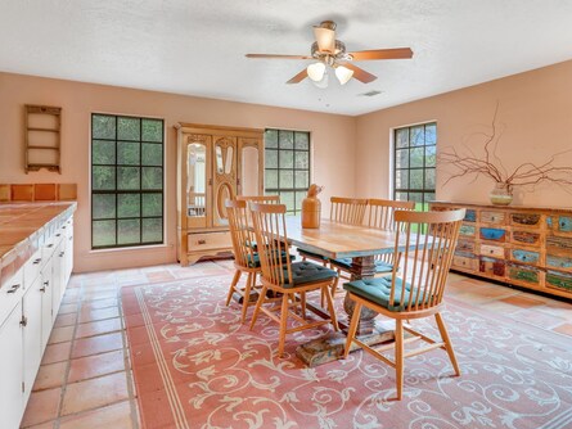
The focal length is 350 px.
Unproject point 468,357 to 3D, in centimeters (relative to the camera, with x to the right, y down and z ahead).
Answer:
(122, 95, 232)

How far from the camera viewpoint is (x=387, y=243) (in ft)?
7.57

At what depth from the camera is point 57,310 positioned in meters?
2.93

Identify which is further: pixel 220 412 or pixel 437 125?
pixel 437 125

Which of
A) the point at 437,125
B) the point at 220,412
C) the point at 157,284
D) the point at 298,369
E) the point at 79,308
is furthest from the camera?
the point at 437,125

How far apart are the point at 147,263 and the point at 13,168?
6.23 feet

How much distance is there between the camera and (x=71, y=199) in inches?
177

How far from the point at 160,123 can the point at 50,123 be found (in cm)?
125

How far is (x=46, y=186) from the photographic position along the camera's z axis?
4382 mm

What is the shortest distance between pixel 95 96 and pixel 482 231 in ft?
16.6

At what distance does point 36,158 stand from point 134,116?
48.2 inches

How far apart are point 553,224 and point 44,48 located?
5193 millimetres

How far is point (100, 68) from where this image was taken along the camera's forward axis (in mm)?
3933

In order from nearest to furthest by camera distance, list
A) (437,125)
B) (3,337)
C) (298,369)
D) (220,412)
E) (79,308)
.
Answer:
(3,337), (220,412), (298,369), (79,308), (437,125)

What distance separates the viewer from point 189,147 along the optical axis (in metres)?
4.72

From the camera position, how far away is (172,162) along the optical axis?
197 inches

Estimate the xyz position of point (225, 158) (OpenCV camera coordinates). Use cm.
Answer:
(-83, -80, 491)

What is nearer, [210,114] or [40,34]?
[40,34]

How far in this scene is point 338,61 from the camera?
2.73 metres

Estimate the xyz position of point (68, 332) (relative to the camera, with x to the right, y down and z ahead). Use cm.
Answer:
(-167, 90, 289)

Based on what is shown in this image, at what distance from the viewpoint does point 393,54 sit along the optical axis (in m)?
2.37

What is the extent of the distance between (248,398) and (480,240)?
10.7ft

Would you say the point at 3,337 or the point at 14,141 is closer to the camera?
the point at 3,337
